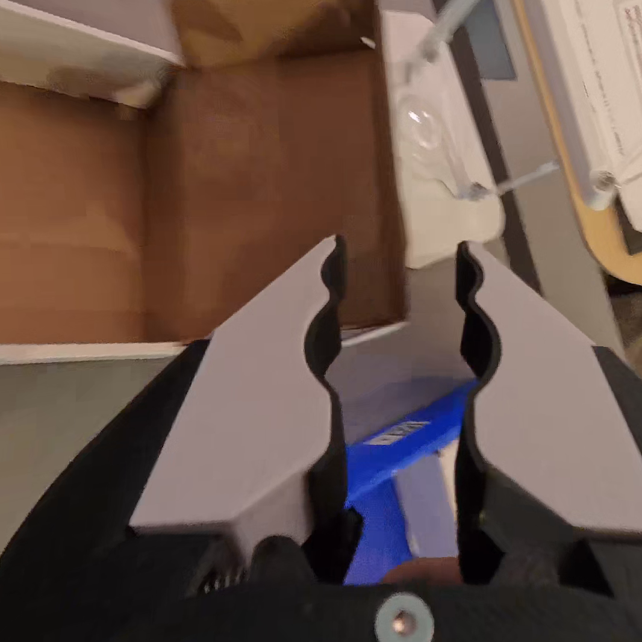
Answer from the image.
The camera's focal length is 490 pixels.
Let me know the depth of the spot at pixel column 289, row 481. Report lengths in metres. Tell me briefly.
Along the camera's viewing axis, the spot at pixel column 289, row 481 is 0.071 m out.
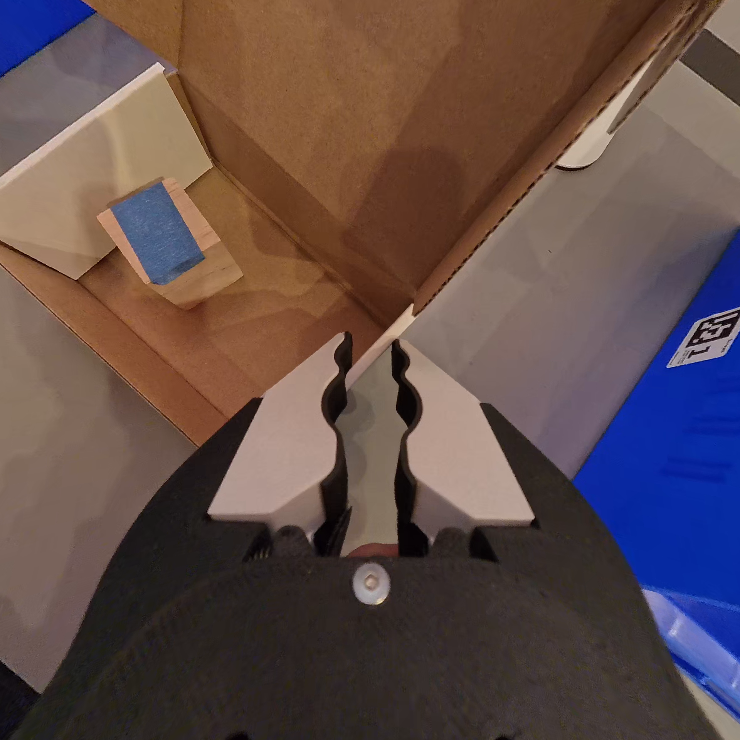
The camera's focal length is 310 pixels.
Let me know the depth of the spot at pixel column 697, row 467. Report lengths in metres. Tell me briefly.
Along the camera's viewing axis, the spot at pixel column 697, row 467 is 0.124 m out.
